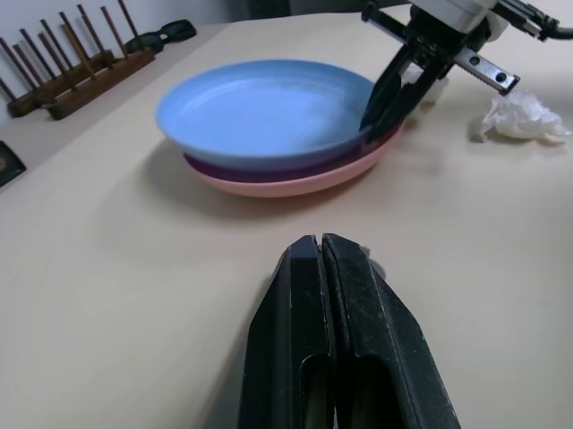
How much extra depth does point <278, 20> have over the pink plate seen at <295, 181>?
[A] 26cm
[B] 15cm
[C] 45cm
[C] 45cm
How much extra depth does point <78, 79> have over point <351, 293>?
[A] 77cm
[B] 54cm
[B] 54cm
How much extra depth does point <303, 99> have over point <433, 184>?
[A] 9cm
[B] 6cm
[A] 9cm
If I drew a straight line from point <433, 184> to the pink plate seen at <295, 181>, how long would it be?
[A] 19cm
[B] 10cm
[B] 10cm
What's the camera depth reading for point <287, 88>?
[A] 6cm
[B] 36cm
[C] 20cm
[D] 11cm
[B] 36cm
From the viewpoint of this shot, is point <346, 79> under 60cm away?
[A] No
[B] Yes
[B] Yes
